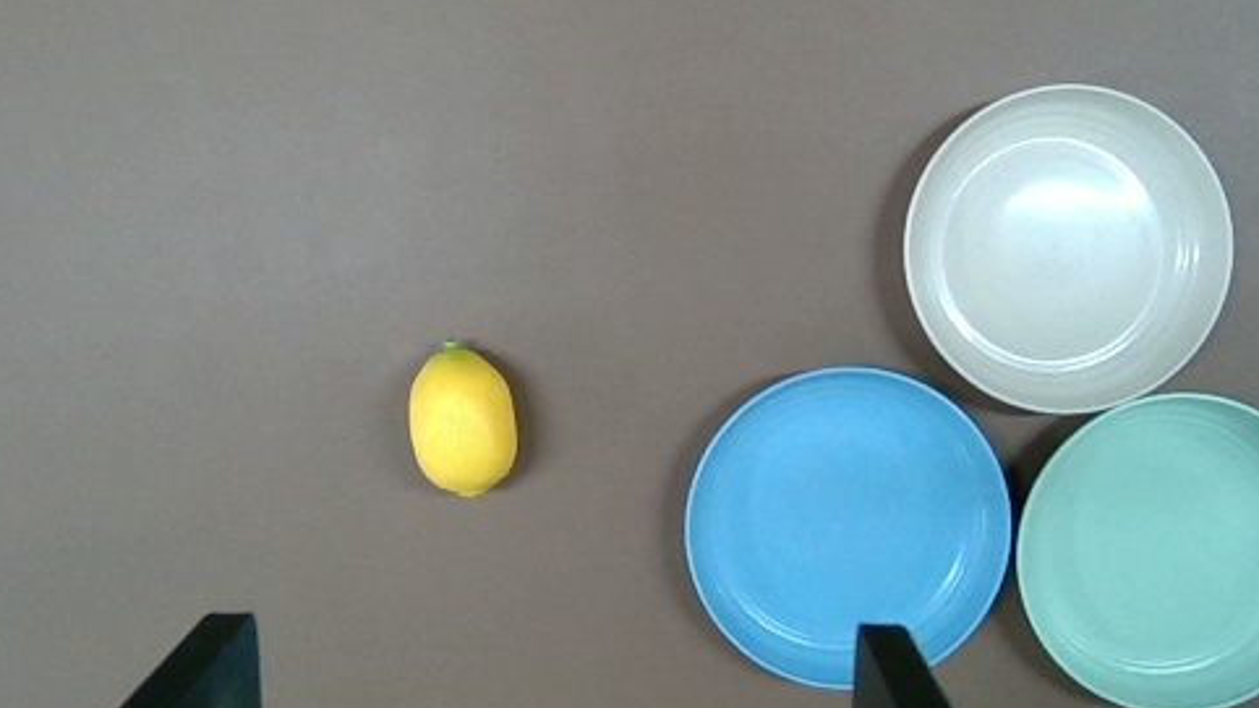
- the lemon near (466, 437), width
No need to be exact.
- Approximately 6 centimetres.
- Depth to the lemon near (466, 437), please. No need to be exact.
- Approximately 59 centimetres.
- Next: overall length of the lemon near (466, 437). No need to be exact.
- Approximately 9 centimetres.
